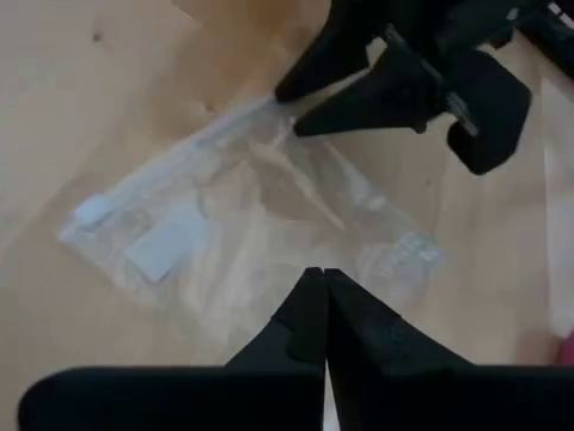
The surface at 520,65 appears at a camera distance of 19 inches.
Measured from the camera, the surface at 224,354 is 7 inches away.
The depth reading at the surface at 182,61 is 9 inches.
